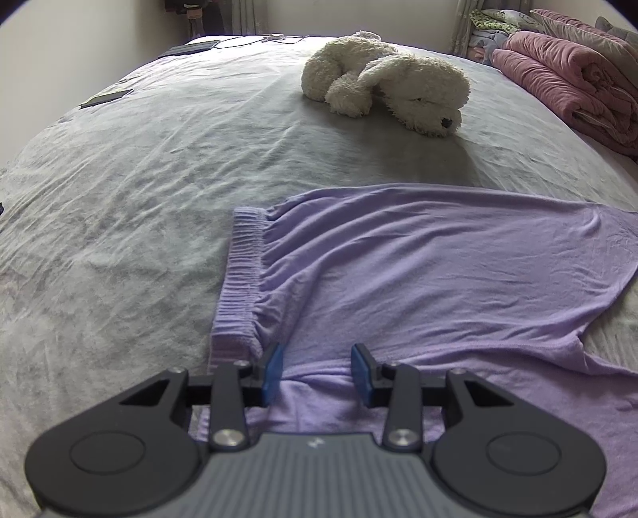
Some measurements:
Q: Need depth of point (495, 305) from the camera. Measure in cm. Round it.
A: 19 cm
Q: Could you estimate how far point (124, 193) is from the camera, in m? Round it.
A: 0.27 m
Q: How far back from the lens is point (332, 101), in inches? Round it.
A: 14 in
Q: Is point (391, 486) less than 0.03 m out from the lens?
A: no
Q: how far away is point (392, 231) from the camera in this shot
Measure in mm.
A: 224 mm
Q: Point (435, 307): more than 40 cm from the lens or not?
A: no
